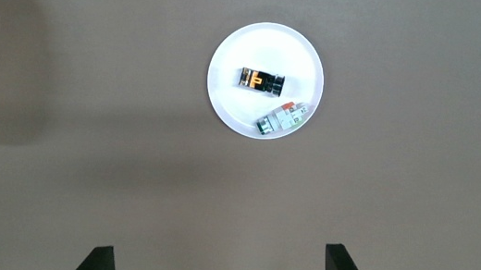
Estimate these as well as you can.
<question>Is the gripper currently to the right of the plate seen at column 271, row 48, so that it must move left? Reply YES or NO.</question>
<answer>NO.</answer>
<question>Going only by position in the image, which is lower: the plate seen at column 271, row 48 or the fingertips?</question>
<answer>The fingertips.</answer>
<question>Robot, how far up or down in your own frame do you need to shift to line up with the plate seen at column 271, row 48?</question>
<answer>13 cm up.</answer>
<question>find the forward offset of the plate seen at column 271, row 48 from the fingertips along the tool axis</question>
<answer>Approximately 42 cm.</answer>
